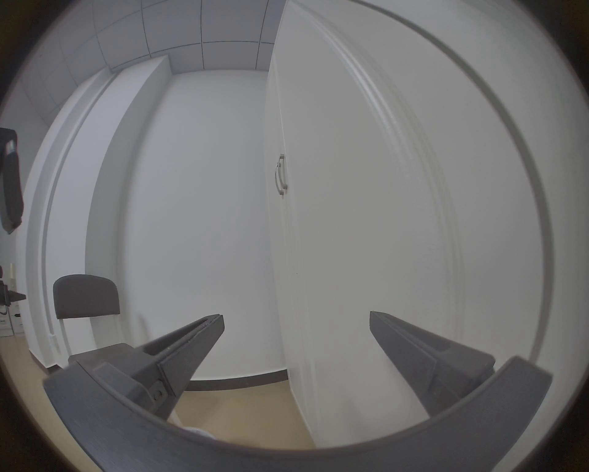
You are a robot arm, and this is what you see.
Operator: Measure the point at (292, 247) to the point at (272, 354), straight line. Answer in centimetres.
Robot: 87.2 cm
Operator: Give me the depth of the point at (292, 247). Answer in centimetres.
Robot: 40.4 cm
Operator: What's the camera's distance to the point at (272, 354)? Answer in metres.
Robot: 0.866 m
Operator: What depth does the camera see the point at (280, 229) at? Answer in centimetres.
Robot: 52.1 cm
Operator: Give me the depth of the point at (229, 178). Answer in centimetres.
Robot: 99.7 cm
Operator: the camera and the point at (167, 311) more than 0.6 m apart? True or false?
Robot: True
